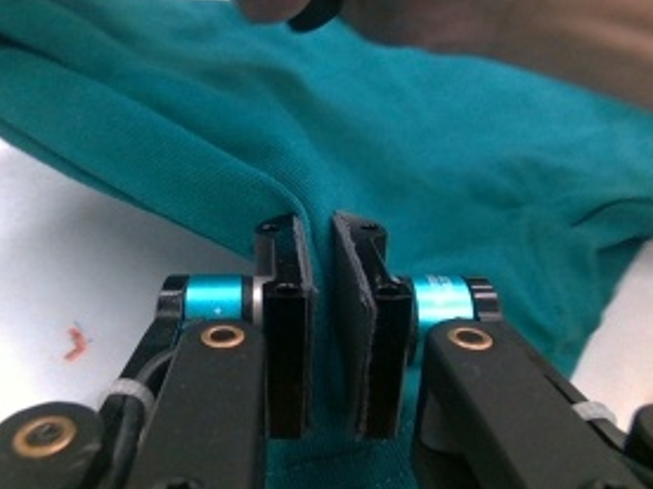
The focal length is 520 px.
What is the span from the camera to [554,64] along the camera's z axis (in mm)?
167

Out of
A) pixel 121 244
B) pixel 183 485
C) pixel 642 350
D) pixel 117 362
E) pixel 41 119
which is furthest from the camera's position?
pixel 642 350

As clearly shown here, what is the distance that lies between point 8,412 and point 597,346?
220mm

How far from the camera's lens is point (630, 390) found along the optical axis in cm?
21.4

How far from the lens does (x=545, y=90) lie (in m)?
0.304

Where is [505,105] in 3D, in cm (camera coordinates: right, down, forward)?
(9.3, -7.4, 28.4)

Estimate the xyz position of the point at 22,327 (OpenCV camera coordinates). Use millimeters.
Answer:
(-100, 27, 158)

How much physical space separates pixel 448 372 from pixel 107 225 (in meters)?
0.160

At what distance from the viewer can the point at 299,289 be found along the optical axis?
0.084m

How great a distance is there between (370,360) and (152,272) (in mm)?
121

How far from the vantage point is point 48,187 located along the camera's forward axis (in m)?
0.195

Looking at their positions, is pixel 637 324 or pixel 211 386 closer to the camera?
pixel 211 386

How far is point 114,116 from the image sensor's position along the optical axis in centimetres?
11.1

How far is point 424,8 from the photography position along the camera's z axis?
6.20 inches

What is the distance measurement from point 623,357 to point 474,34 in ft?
0.484

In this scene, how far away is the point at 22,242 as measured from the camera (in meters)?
0.177

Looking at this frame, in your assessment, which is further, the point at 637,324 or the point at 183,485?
the point at 637,324

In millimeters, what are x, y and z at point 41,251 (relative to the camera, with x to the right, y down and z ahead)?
(-104, 3, 177)

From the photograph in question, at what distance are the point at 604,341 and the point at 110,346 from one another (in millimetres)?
196

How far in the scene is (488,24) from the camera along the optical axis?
0.160m

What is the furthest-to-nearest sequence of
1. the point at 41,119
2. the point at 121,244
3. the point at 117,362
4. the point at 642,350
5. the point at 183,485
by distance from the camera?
the point at 642,350 → the point at 121,244 → the point at 117,362 → the point at 41,119 → the point at 183,485

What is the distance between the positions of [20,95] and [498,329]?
0.111 m

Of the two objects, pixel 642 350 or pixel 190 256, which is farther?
pixel 642 350
